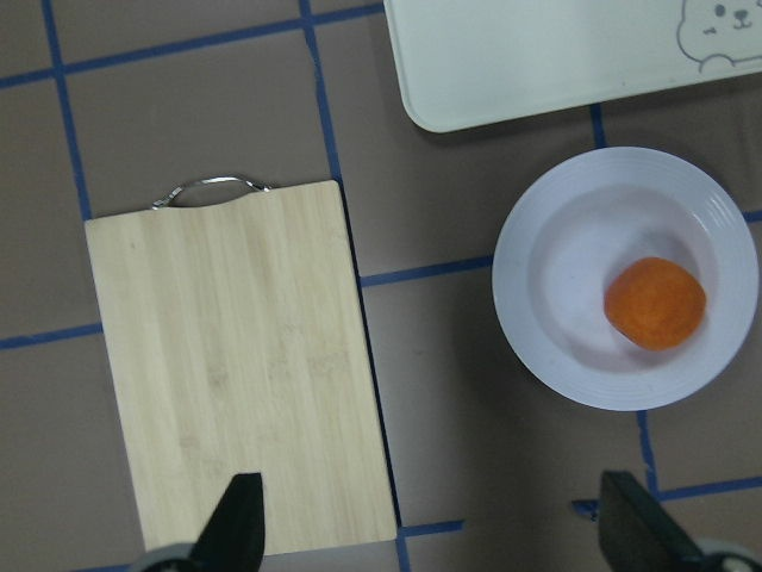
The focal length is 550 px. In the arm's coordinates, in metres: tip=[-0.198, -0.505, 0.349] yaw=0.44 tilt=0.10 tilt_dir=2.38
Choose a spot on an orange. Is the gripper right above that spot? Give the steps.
Orange: pixel (655, 303)
Where the gripper would land: (414, 341)
Error right in the picture ≈ 0.193 m
Error up in the picture ≈ 0.036 m
Picture right, in the arm's axes = (cos(yaw), sin(yaw)) = (cos(0.44), sin(0.44)) = (0.905, 0.426)
Picture up, in the arm's axes = (-sin(yaw), cos(yaw)) = (-0.426, 0.905)
Move = error right × picture right + error up × picture up = 0.193 × (0.905, 0.426) + 0.036 × (-0.426, 0.905) = (0.159, 0.115) m
Target = tip + move = (-0.198, -0.505) + (0.159, 0.115) = (-0.039, -0.390) m
Length of the move = √(0.159² + 0.115²) = 0.196 m
Lined up (within 0.02 m)? 0.196 ≥ 0.02, so no
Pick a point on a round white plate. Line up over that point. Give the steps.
Round white plate: pixel (612, 207)
Where the gripper would land: (414, 341)
Error right in the picture ≈ 0.175 m
Error up in the picture ≈ 0.118 m
Picture right, in the arm's axes = (cos(yaw), sin(yaw)) = (cos(0.44), sin(0.44)) = (0.905, 0.426)
Picture up, in the arm's axes = (-sin(yaw), cos(yaw)) = (-0.426, 0.905)
Move = error right × picture right + error up × picture up = 0.175 × (0.905, 0.426) + 0.118 × (-0.426, 0.905) = (0.108, 0.181) m
Target = tip + move = (-0.198, -0.505) + (0.108, 0.181) = (-0.090, -0.324) m
Length of the move = √(0.108² + 0.181²) = 0.211 m
Lined up already (within 0.02 m)? 0.211 ≥ 0.02, so no
